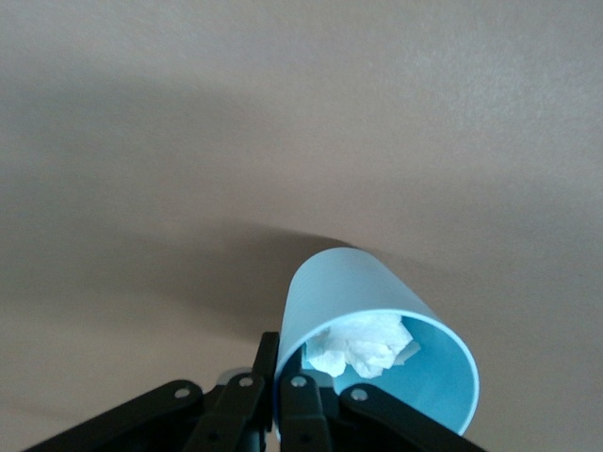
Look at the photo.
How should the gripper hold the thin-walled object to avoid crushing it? With a light, gentle grip
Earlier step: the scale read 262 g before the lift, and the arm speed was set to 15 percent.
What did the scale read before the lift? The scale read 262 g before the lift.
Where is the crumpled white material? Inside the light blue cup
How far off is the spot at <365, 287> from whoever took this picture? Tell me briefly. Estimated at 14.0 cm.
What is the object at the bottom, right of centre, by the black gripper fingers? It is a light blue cup with its open end facing the camera.
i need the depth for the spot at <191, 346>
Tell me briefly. Around 23.1 cm.
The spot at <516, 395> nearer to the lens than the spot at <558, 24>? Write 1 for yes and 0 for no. 0
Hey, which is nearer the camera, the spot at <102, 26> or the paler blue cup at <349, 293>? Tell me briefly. The paler blue cup at <349, 293>, by the look of it.
